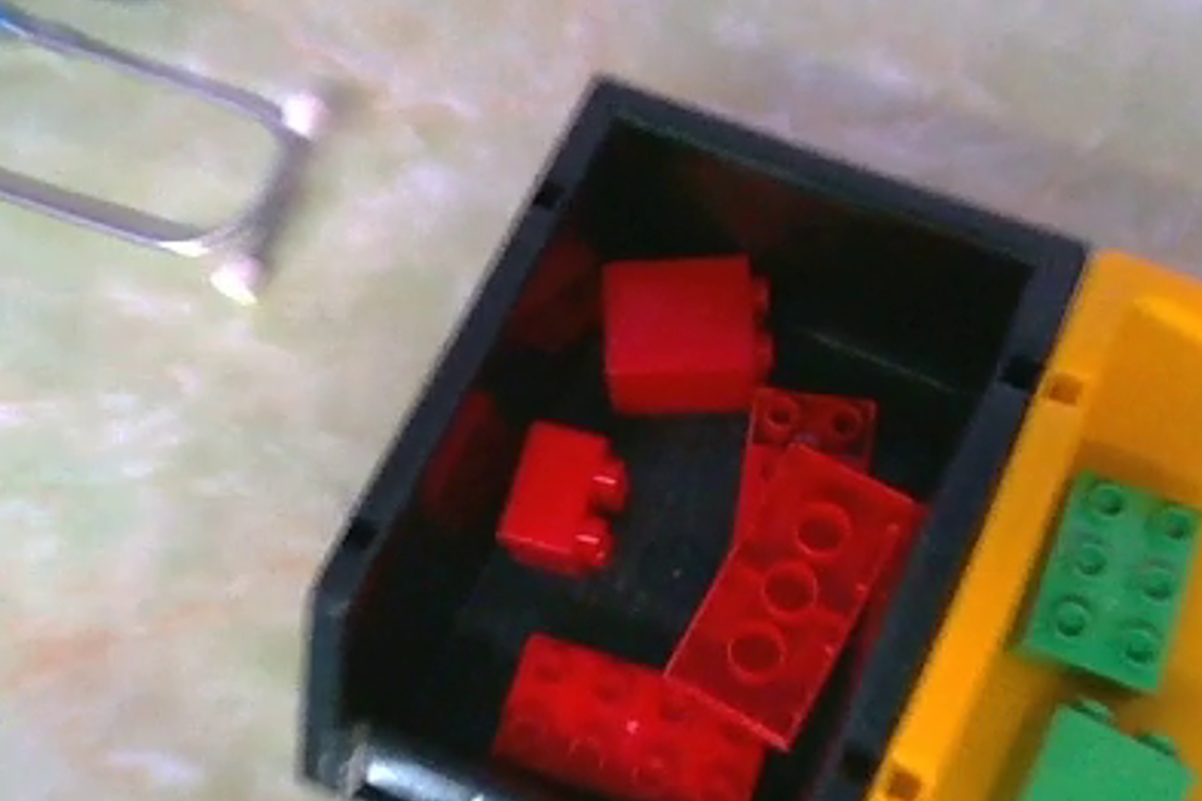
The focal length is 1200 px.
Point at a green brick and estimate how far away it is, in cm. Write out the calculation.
Pixel: (1105, 609)
Edges: (1086, 671), (1146, 494)
Size in pixels = √((1146 − 1086)² + (671 − 494)²) = 187 px
True size ≈ 4.7 cm
Distance from the camera = focal length × true size / size in pixels = 1200 × 4.7 / 187 = 30.2 cm
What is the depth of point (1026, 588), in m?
0.30
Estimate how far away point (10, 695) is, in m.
0.34
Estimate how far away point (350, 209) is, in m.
0.37
